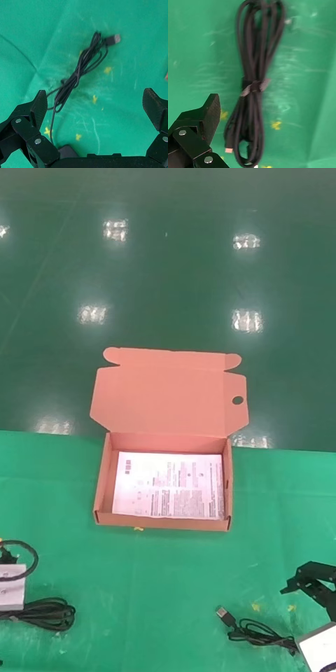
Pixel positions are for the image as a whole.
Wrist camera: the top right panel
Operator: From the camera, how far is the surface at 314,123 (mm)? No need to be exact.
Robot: Around 222 mm
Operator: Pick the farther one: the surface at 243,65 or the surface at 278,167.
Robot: The surface at 278,167
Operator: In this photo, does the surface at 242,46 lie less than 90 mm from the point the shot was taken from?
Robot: No
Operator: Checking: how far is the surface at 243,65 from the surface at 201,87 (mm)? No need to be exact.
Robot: Around 58 mm
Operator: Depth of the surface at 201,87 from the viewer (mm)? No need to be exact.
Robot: Around 230 mm
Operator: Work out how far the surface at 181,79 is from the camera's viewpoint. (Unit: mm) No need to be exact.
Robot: Around 231 mm
